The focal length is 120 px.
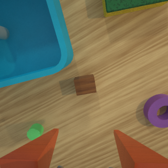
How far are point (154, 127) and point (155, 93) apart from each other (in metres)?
0.080

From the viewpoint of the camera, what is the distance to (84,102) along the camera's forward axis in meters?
0.254

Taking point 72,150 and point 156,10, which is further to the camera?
point 72,150

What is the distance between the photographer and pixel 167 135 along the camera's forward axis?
0.273 meters

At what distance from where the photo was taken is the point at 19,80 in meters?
0.155

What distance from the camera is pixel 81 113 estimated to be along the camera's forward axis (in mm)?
260

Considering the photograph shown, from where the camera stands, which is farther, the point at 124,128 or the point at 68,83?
the point at 124,128

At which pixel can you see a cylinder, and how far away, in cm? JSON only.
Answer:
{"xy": [35, 131], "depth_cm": 24.6}

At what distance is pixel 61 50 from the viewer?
0.146 metres

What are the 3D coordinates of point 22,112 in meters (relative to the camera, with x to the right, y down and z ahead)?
(-0.134, 0.062, 0.259)

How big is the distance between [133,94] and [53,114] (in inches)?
6.91

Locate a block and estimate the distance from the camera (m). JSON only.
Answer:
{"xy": [84, 84], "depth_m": 0.215}

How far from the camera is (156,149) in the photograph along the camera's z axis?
11.09 inches

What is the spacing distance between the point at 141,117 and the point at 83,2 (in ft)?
0.841

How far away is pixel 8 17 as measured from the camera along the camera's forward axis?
0.212 m

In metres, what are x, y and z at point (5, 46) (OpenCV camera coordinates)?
(-0.148, -0.070, 0.223)

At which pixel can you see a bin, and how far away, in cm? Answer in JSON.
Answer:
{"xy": [22, 43], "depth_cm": 22.2}

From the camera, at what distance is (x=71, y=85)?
24.5cm

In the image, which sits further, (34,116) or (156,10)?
(34,116)

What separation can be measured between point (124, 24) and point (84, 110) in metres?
0.187
